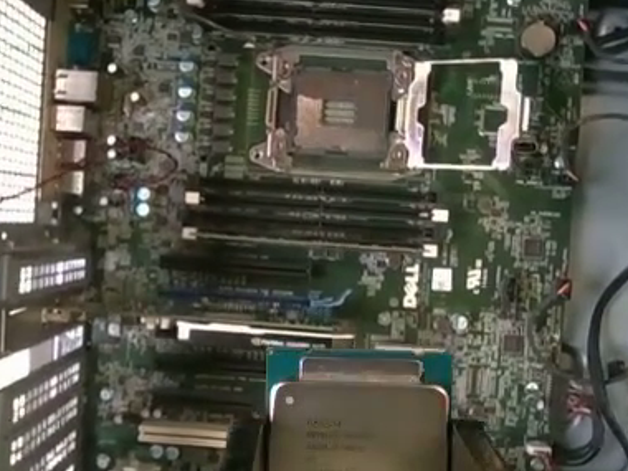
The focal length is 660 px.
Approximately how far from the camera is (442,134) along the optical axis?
0.390 m

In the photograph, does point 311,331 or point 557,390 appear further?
point 557,390

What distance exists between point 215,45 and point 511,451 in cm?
30.3

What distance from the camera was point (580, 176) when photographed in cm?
40.6

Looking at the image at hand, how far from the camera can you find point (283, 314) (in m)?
0.392

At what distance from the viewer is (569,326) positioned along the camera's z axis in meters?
0.405

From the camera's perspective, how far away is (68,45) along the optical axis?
1.223 ft

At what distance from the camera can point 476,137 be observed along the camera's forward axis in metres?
0.391

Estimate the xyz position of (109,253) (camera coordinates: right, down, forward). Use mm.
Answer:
(-123, 11, 392)

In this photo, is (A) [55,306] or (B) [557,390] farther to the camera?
(B) [557,390]

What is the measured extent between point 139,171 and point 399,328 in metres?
0.182

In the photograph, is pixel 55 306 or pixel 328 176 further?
pixel 328 176

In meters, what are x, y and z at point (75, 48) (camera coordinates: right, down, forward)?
(-0.138, -0.108, 0.376)

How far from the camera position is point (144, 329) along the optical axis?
393 mm

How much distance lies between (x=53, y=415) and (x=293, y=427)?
0.786 feet

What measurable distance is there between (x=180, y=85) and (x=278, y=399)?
0.901 ft

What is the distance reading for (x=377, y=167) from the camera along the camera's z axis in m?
0.389

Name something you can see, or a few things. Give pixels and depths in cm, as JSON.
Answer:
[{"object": "cpu", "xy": [356, 453], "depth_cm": 15.7}, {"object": "lid", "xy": [471, 113], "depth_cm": 39.0}]
